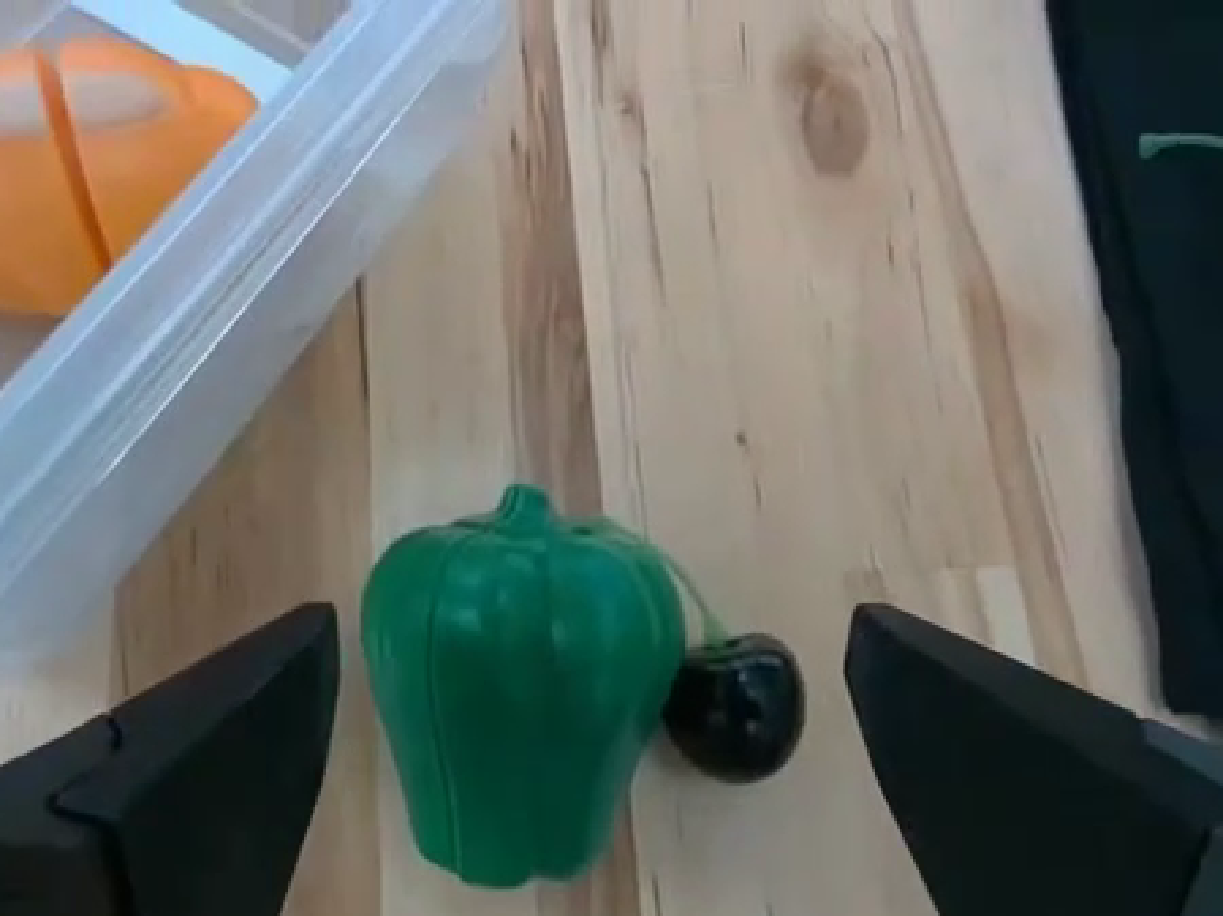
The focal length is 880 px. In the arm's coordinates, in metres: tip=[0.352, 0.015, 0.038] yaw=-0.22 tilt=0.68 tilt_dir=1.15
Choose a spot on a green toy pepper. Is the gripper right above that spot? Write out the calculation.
Green toy pepper: at (523, 612)
Going straight down, the gripper lands at: (593, 663)
Gap right in the image ≈ -0.010 m
Gap up in the image ≈ 0.006 m
Image right, in the arm's axes = (cos(yaw), sin(yaw)) = (cos(-0.22), sin(-0.22)) = (0.976, -0.218)
Image up, in the arm's axes = (-sin(yaw), cos(yaw)) = (0.218, 0.976)
Move = gap right · image right + gap up · image up = -0.010 · (0.976, -0.218) + 0.006 · (0.218, 0.976) = (-0.008, 0.008) m
New position = tip + move = (0.352, 0.015) + (-0.008, 0.008) = (0.344, 0.023) m
Distance to move = √((-0.008)² + 0.008²) = 0.011 m
Lined up (within 0.02 m)? 0.011 < 0.02, so yes
